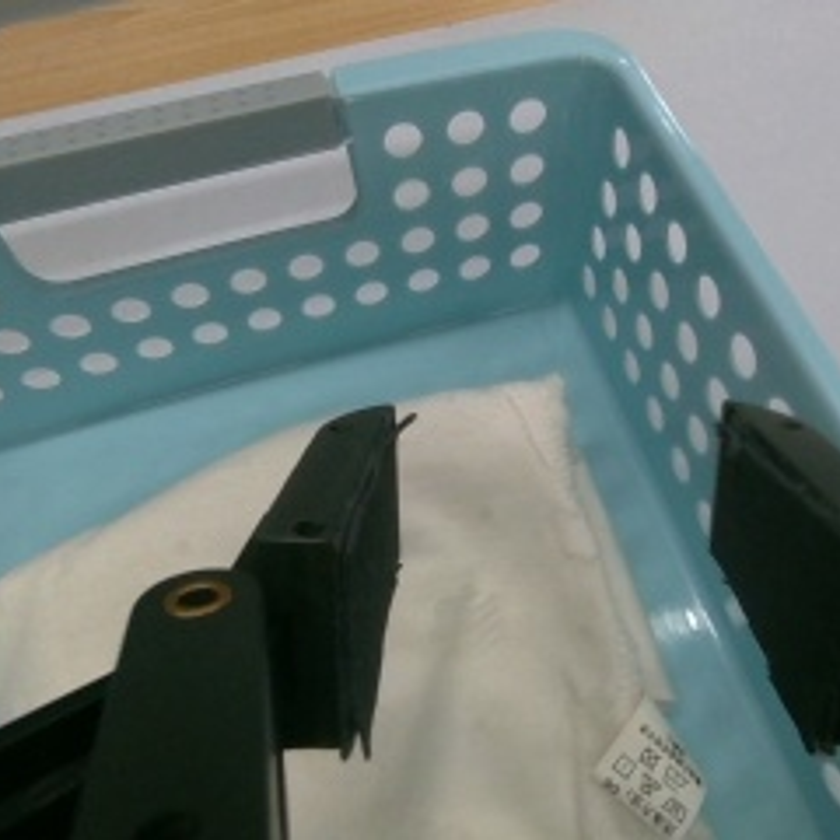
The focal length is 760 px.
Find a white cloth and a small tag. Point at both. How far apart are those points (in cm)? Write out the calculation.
White cloth: pixel (519, 670), depth ≈ 15.6 cm
Small tag: pixel (645, 771), depth ≈ 14.6 cm
Offset across the image ≈ 2.9 cm
Depth offset = 15.6 - 14.6 = 1.0 cm
Distance = sqrt(offset across the image^2 + depth offset^2) = sqrt(2.9^2 + 1.0^2) = 3.1 cm
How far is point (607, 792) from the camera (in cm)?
14.9
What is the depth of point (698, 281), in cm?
15.6
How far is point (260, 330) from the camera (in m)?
0.211
